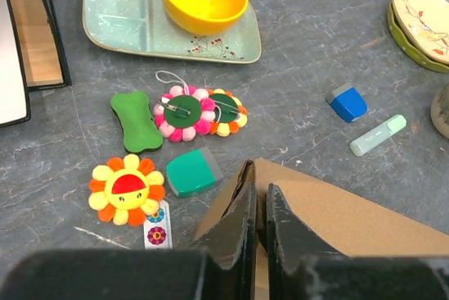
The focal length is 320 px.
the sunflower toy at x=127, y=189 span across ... 6.7 centimetres.
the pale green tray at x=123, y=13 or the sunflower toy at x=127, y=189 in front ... The sunflower toy.
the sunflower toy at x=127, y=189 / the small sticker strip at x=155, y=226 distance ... 4.6 centimetres.
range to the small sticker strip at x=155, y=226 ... 31.7 centimetres.
